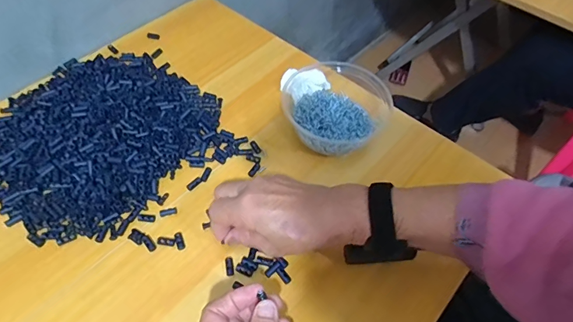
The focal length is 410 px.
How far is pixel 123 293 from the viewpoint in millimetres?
411

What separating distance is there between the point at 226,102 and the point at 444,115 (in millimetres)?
777

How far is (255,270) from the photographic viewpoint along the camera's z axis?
1.411ft

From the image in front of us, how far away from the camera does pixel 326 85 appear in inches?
22.77

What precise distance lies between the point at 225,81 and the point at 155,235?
255mm

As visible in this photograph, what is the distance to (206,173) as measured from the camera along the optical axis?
498 millimetres

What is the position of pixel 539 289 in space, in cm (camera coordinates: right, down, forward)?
(19.1, 9.7, 30.6)

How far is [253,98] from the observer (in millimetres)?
586

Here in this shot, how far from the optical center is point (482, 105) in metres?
1.035

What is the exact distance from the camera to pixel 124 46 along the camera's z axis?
0.633m

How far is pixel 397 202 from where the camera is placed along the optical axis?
0.356 meters

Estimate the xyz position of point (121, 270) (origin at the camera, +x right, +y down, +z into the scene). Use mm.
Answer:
(-172, 115, 424)

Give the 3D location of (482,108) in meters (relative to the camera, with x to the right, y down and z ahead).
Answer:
(0.504, -0.136, 1.043)

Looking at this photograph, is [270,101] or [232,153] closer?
[232,153]

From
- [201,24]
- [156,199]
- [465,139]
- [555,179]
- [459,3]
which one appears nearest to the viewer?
[156,199]

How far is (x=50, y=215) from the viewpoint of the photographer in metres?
0.454

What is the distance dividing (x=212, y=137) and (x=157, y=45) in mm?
217

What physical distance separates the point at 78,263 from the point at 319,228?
26.2cm

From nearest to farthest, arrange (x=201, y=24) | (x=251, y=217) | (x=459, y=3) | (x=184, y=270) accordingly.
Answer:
(x=251, y=217) < (x=184, y=270) < (x=201, y=24) < (x=459, y=3)

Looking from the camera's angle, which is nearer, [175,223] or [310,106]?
[175,223]

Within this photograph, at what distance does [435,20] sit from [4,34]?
136.0cm

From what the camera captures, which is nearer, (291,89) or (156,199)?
(156,199)

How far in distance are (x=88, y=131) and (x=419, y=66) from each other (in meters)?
1.257
